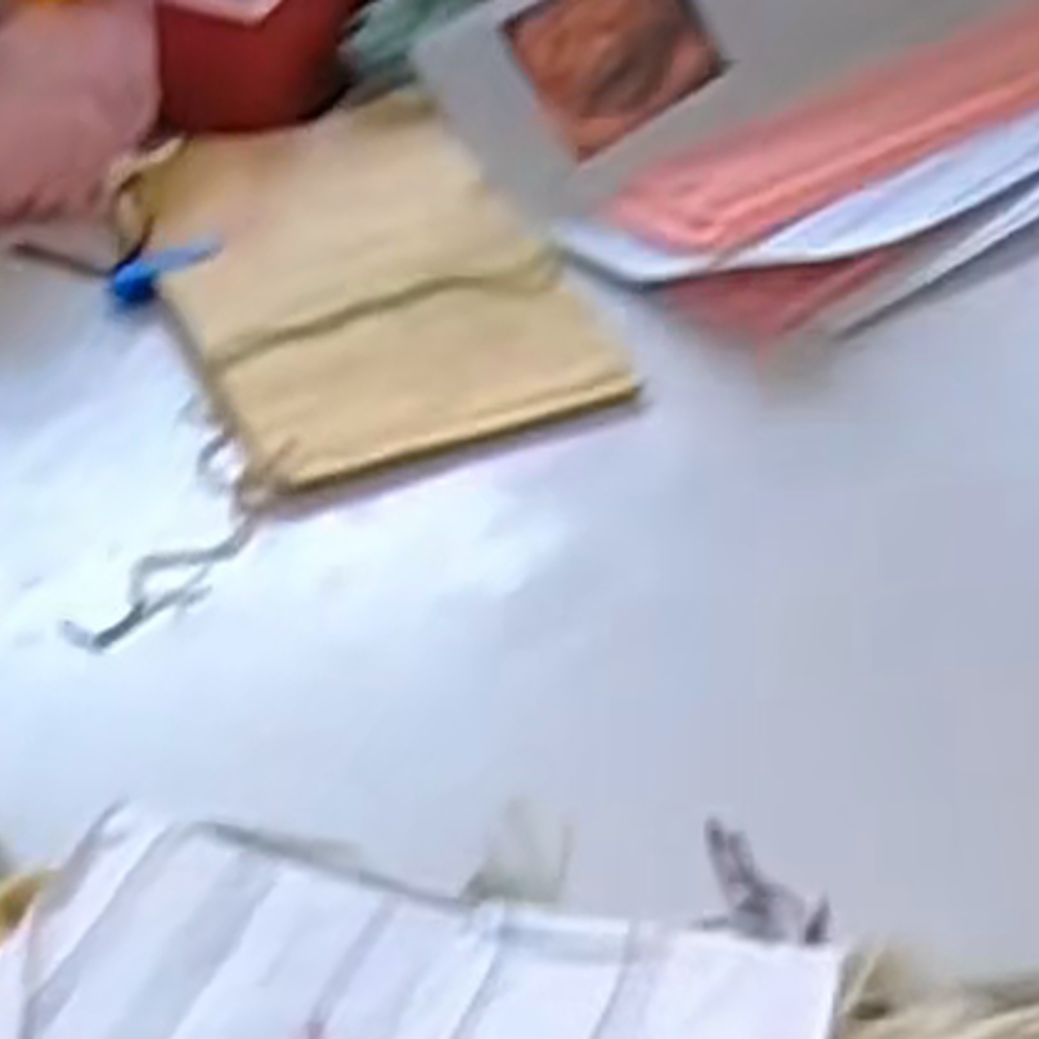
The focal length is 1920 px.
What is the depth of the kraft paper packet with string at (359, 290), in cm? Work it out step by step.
Endpoints: (188, 355), (556, 252)
Physical size ≈ 15.0 cm
Size in pixels = √((556 − 188)² + (355 − 252)²) = 382 px
Depth = focal length × physical size ÷ size in pixels = 1920 × 15.0 ÷ 382 = 75.4 cm
